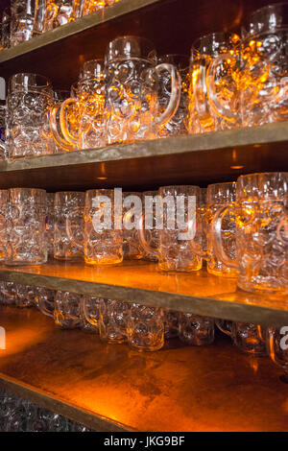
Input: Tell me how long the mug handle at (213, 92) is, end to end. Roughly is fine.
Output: My estimate is 110 mm.
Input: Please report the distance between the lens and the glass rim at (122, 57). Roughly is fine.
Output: I'd estimate 1037 mm.
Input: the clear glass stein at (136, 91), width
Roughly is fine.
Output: Something like 148 mm.
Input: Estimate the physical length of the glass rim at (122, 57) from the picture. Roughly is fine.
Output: I'd say 99 mm.
